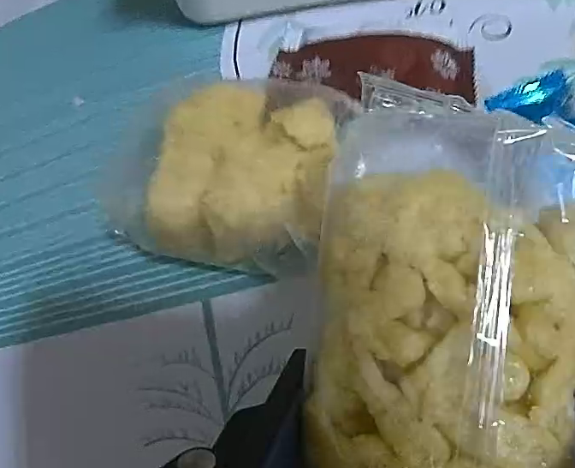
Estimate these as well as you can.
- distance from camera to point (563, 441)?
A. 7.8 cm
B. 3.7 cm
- A. 7.8 cm
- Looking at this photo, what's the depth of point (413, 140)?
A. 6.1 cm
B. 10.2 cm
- B. 10.2 cm
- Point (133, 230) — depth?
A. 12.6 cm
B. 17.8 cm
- B. 17.8 cm
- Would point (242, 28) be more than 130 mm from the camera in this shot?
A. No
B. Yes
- B. Yes
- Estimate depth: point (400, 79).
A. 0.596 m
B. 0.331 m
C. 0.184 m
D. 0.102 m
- C. 0.184 m
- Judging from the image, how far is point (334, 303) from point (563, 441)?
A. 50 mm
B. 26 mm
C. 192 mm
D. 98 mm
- A. 50 mm
